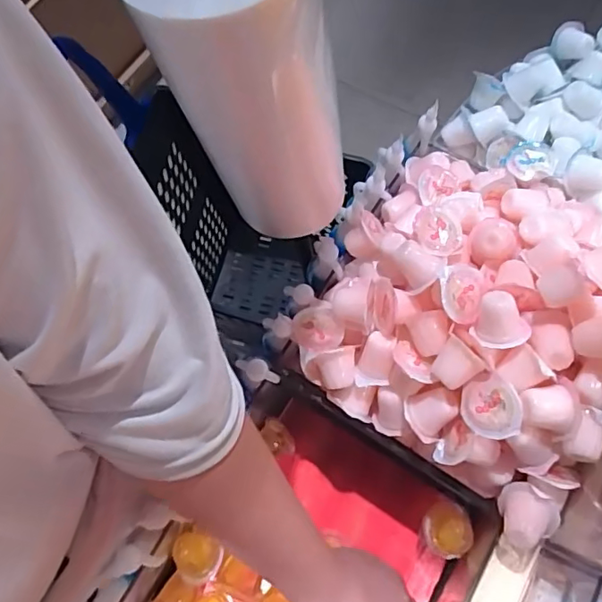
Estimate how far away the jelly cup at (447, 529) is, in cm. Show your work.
Endpoints: (446, 499), (446, 560)
Physical span: about 5.7 cm
Span in the image = 560 - 499 = 61 px
Focal length: about 540 px
Depth = focal length * physical span / span in the image = 540 * 5.7 / 61 = 50.5 cm
